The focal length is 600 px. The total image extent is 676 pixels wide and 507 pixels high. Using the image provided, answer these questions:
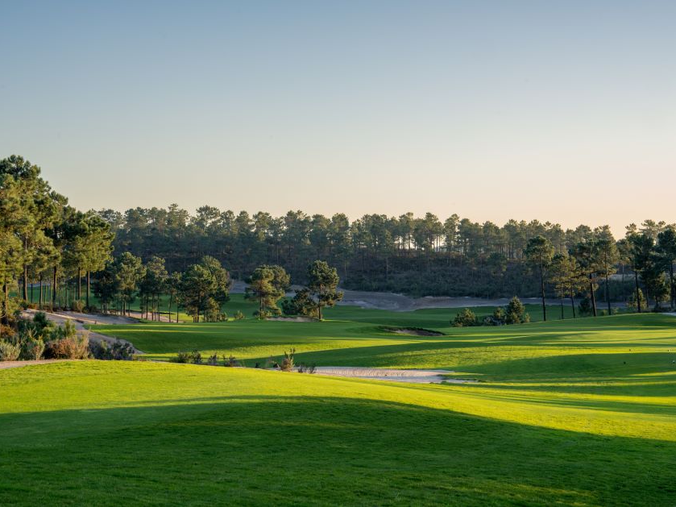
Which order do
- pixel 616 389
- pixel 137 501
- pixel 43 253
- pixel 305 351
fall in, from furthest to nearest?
pixel 43 253 → pixel 305 351 → pixel 616 389 → pixel 137 501

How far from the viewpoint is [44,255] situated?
59199mm

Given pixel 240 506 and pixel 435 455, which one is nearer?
pixel 240 506

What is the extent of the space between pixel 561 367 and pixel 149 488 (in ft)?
94.4

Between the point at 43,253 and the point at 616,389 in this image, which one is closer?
the point at 616,389

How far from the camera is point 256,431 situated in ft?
39.7

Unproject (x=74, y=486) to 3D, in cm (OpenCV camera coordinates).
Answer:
(-354, 314, 819)

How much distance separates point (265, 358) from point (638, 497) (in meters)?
31.9

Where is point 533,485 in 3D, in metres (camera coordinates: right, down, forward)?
(3.09, 3.67, 9.50)

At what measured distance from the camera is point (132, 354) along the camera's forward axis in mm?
35345

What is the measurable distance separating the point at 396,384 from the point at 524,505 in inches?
630

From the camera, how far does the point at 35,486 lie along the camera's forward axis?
808 cm

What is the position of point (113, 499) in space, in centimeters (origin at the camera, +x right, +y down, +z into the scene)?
(-287, 314, 777)

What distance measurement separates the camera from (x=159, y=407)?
1396cm

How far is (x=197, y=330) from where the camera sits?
2054 inches

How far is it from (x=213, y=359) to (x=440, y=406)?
19091 millimetres

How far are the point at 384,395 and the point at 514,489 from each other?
8.23m

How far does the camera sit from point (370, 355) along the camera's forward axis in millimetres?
38971

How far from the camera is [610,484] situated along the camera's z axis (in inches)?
384

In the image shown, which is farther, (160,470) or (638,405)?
(638,405)

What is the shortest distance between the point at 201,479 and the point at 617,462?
7.57 meters

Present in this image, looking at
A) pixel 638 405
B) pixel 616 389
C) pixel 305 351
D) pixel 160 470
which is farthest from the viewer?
pixel 305 351

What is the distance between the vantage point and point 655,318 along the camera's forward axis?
66523mm
